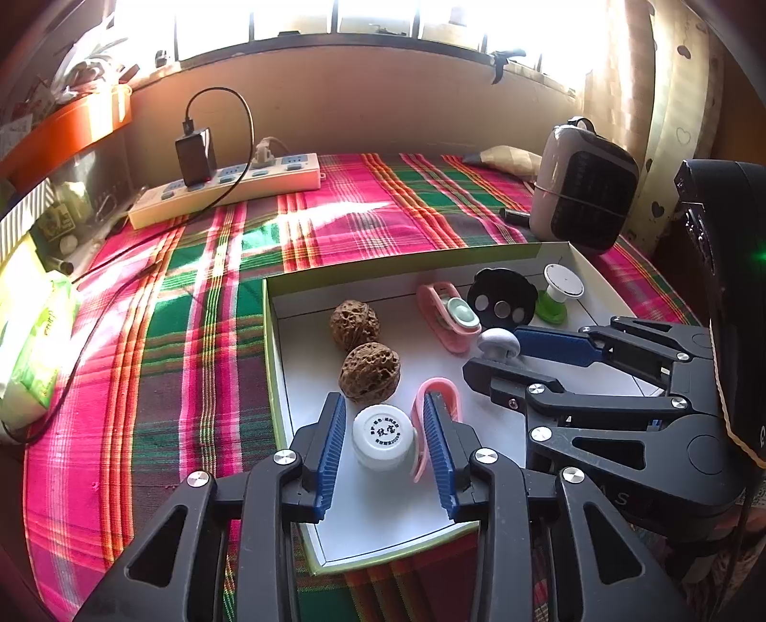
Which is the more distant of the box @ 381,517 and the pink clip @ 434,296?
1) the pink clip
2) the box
1

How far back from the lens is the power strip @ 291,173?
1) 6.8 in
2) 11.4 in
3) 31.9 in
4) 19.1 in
2

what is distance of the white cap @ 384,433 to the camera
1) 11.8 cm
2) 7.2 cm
1

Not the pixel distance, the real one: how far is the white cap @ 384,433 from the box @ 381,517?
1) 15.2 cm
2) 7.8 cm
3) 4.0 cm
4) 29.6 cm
3

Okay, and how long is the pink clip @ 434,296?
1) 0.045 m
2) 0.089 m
1

